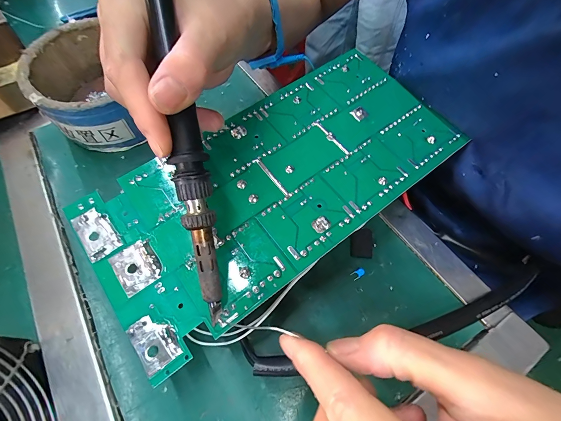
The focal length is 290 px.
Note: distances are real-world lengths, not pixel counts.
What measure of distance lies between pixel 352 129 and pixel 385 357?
7.04 inches

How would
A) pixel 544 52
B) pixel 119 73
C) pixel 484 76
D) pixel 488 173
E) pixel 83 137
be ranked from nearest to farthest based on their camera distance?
pixel 119 73
pixel 544 52
pixel 484 76
pixel 488 173
pixel 83 137

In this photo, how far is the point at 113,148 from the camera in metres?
0.295

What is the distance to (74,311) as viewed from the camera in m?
0.215

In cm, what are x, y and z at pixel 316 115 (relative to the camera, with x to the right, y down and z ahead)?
(3.1, -8.1, 24.5)

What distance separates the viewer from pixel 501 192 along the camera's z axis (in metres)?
0.224

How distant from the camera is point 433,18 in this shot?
0.209 m

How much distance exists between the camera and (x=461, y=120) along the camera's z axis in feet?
0.743

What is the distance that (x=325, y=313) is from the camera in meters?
0.217

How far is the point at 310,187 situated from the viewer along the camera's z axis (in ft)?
0.707

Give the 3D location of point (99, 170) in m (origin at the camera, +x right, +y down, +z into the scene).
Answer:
(-0.183, -0.040, 0.292)

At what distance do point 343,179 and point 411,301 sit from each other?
0.107 m

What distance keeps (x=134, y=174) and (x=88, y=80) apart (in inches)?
8.11

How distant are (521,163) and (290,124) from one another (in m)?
0.171

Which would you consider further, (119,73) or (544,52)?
(544,52)

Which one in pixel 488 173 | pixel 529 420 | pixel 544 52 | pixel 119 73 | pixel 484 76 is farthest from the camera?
pixel 488 173

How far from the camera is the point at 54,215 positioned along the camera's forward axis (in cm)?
25.7

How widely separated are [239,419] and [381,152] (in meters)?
0.216

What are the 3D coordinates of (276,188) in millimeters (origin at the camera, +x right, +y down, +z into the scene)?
(-3, -17, 214)

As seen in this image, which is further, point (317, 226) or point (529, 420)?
point (317, 226)

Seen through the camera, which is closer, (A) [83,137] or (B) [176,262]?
(B) [176,262]

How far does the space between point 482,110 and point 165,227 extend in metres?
0.239

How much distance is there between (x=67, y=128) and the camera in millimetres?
271
